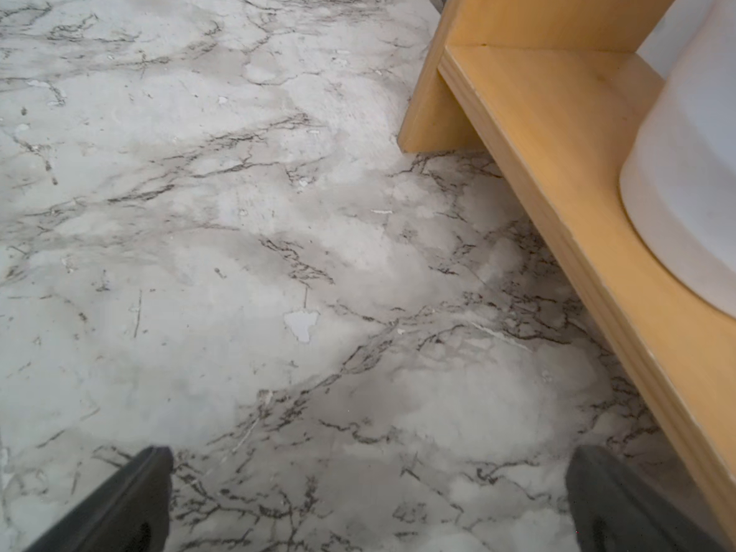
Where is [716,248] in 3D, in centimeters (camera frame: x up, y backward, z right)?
(0.9, -14.4, 11.8)

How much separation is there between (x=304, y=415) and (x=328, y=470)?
21 millimetres

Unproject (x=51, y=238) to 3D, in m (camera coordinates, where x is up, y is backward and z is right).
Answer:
(0.016, -0.183, -0.141)

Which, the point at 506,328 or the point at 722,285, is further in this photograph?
the point at 506,328

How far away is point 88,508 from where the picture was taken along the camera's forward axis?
0.076m

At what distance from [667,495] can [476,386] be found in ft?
0.320

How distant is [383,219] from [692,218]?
141 mm

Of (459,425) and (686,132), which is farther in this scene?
(459,425)

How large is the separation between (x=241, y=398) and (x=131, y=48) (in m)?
0.225

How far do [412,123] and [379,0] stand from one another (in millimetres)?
198

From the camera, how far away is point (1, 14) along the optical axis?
0.791 ft

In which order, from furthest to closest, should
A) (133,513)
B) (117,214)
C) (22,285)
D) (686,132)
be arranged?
(117,214)
(22,285)
(686,132)
(133,513)

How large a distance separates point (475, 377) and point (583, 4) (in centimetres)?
19.8

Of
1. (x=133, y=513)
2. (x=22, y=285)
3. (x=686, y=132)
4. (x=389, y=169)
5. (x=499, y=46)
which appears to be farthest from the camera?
(x=389, y=169)

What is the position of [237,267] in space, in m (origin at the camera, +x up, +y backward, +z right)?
(0.004, -0.200, -0.063)

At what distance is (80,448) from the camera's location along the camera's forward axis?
0.150 metres

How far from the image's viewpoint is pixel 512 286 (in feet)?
0.791

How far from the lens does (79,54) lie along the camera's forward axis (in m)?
0.241

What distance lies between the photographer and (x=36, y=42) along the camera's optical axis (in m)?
0.238

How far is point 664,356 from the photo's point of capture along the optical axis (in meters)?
0.141

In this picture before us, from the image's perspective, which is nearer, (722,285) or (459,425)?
(722,285)

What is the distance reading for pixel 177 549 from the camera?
0.474ft

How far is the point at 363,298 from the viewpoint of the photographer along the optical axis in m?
0.211
